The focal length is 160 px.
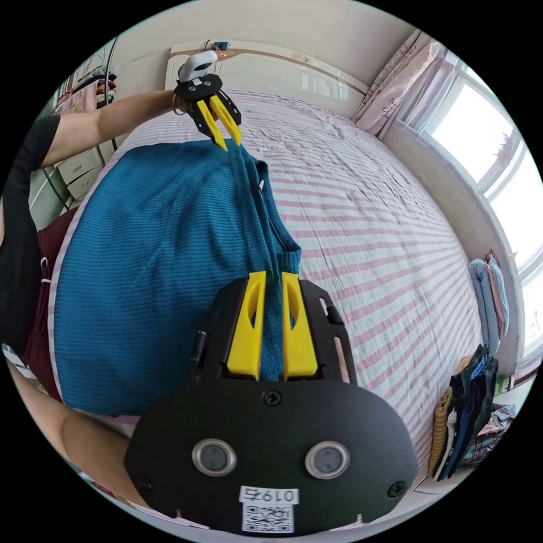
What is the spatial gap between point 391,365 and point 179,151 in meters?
0.661

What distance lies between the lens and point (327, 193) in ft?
1.174

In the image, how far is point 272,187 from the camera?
1.015ft

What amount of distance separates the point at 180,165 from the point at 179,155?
0.057 m

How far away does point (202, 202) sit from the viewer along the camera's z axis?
23.0 centimetres

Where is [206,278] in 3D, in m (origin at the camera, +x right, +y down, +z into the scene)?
(-0.087, 0.002, 0.194)

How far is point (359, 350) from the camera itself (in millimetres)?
208

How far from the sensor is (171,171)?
25.8cm

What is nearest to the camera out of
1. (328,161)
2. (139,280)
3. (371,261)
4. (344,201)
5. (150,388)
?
(150,388)

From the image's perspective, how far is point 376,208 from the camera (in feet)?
1.309

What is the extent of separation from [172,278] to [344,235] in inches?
12.45

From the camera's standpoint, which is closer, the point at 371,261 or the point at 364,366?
the point at 364,366

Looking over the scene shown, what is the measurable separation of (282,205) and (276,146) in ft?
1.108

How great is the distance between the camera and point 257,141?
43.1 centimetres

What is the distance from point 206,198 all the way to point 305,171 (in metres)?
0.294

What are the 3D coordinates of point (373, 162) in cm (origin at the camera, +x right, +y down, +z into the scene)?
(55.7, -63.2, 64.6)

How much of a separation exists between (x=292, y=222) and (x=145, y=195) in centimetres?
28.6

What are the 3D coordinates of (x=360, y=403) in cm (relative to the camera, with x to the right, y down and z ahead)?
(3.1, 4.6, 4.1)

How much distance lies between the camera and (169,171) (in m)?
0.256

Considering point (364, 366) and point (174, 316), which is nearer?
point (174, 316)

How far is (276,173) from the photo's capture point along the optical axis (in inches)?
13.22

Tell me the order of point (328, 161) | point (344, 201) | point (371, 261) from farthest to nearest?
1. point (328, 161)
2. point (344, 201)
3. point (371, 261)
